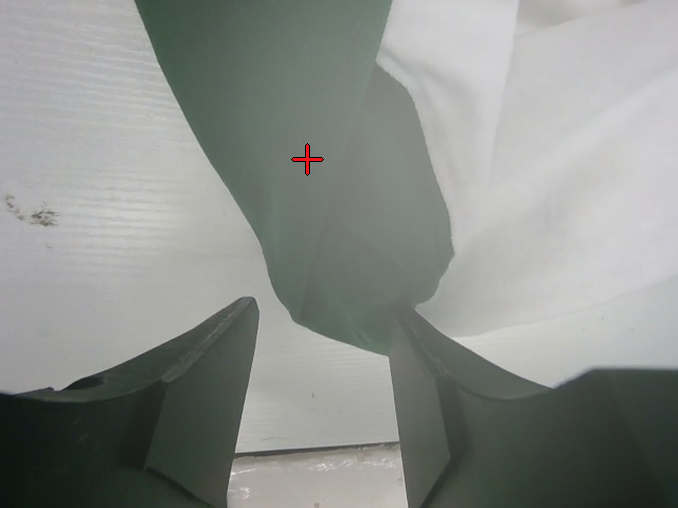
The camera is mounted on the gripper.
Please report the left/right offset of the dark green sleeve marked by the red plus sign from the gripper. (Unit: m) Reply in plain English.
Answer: The arm's lateral step to align the jaws with the dark green sleeve marked by the red plus sign is 0.003 metres left.
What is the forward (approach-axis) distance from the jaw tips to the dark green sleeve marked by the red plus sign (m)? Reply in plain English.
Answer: The remaining forward travel before the fingers are even with the dark green sleeve marked by the red plus sign is 0.026 metres.
